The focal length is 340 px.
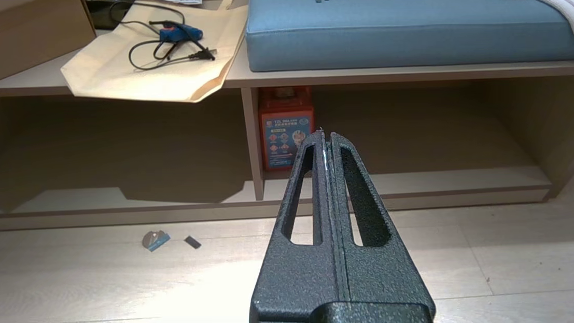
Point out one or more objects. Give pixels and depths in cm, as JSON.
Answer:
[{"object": "floor", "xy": [507, 258], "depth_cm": 80.9}, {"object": "shoe shelf", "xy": [430, 180], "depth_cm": 90.0}]

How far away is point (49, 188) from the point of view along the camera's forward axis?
92.0cm

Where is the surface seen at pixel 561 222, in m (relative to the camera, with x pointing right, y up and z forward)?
(0.735, -0.162, 0.876)

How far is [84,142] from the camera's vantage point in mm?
1043

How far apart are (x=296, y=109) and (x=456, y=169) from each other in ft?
1.582

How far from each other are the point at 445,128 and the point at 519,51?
427 millimetres

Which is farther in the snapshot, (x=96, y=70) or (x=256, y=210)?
(x=256, y=210)

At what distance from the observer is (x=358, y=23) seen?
23.69 inches

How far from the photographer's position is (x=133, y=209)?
0.870 m

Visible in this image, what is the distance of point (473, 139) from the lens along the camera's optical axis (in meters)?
1.008

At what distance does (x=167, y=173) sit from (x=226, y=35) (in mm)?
416

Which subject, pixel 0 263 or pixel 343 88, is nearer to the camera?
pixel 0 263

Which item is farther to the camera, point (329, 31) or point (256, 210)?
point (256, 210)

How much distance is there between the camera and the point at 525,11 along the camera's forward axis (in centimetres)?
61.7

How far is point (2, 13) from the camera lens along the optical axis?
0.608 metres

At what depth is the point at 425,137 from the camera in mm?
1022

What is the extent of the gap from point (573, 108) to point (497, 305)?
1.680 ft

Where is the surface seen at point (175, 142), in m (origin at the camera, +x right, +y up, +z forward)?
(-0.337, 0.060, 1.028)
